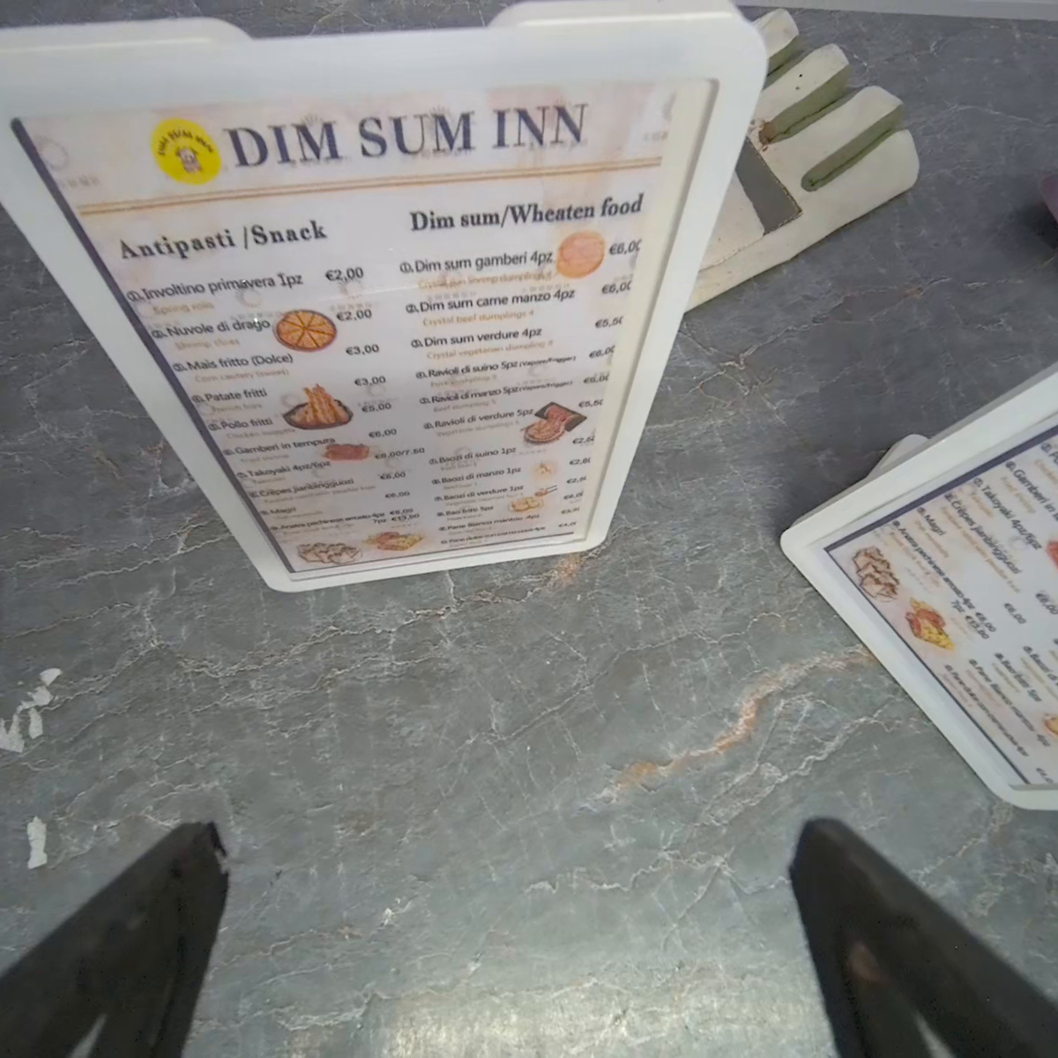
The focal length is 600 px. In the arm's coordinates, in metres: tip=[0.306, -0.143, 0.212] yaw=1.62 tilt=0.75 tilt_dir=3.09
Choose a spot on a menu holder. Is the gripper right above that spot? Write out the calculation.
Menu holder: at (373, 240)
Where the gripper would land: (456, 752)
Error right in the picture ≈ -0.028 m
Error up in the picture ≈ 0.127 m
Picture right, in the arm's axes = (cos(yaw), sin(yaw)) = (cos(1.62), sin(1.62)) = (-0.049, 0.999)
Picture up, in the arm's axes = (-sin(yaw), cos(yaw)) = (-0.999, -0.049)
Move = error right · picture right + error up · picture up = -0.028 · (-0.049, 0.999) + 0.127 · (-0.999, -0.049) = (-0.126, -0.034) m
Goal = tip + move = (0.306, -0.143) + (-0.126, -0.034) = (0.180, -0.177) m
Length of the move = √((-0.126)² + (-0.034)²) = 0.131 m
Lined up (within 0.02 m)? 0.131 ≥ 0.02, so no
